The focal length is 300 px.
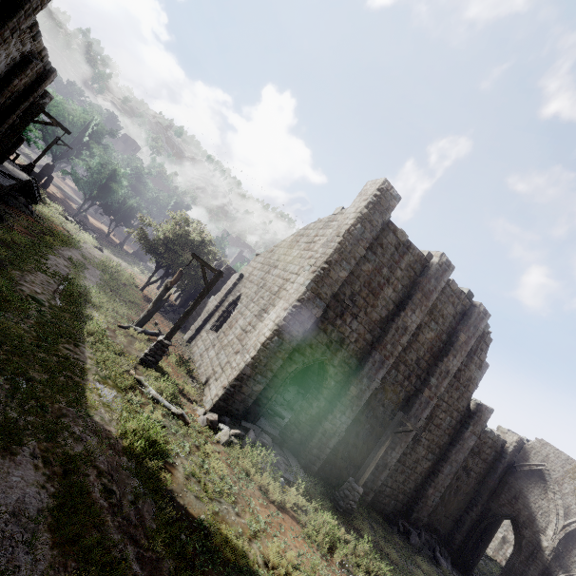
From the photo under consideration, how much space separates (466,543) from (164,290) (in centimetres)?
2462

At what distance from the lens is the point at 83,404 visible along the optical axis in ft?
24.4

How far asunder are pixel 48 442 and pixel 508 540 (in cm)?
4923

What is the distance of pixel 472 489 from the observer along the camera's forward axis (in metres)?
19.8

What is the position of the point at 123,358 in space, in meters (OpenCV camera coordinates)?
(-5.95, 2.55, 11.15)

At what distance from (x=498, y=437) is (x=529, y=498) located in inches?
156

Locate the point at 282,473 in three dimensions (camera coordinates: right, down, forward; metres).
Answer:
(-0.16, 6.46, 10.68)

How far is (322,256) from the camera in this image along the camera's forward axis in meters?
13.2

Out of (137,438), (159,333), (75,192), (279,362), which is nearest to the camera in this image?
(137,438)

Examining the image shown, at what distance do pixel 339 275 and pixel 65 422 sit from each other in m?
10.2

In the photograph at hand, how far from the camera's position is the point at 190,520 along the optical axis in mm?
6440

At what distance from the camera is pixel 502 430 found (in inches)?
830

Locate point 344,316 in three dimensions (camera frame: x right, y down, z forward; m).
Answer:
(2.64, 1.29, 14.03)

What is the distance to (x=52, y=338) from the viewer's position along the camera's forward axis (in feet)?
30.6

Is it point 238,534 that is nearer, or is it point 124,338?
point 238,534

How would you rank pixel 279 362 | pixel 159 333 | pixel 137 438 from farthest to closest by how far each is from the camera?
pixel 159 333
pixel 279 362
pixel 137 438

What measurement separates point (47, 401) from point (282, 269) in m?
11.7

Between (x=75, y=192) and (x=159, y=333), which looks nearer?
(x=159, y=333)

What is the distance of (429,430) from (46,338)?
18616 millimetres

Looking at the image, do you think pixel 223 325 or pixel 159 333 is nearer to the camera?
pixel 159 333

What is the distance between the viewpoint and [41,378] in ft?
23.7

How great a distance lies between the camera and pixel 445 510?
19.2 metres

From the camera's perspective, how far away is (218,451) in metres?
9.88
